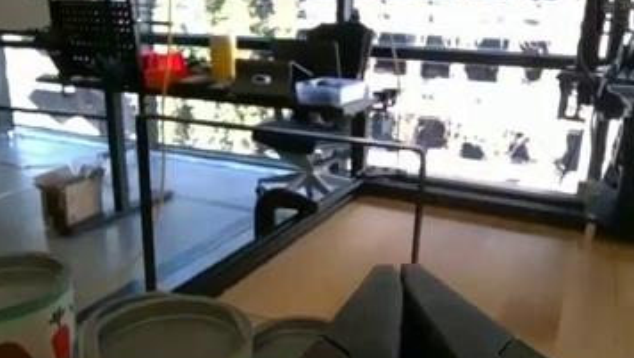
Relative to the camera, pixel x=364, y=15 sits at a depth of 3.48 meters.
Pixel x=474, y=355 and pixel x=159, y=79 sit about 2.47 meters from each other.
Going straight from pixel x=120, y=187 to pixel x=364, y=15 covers 1.72 meters.
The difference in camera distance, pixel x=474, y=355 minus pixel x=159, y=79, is -2.34 meters.
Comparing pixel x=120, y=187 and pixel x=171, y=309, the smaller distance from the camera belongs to pixel x=171, y=309.
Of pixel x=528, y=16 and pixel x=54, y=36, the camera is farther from pixel x=528, y=16.
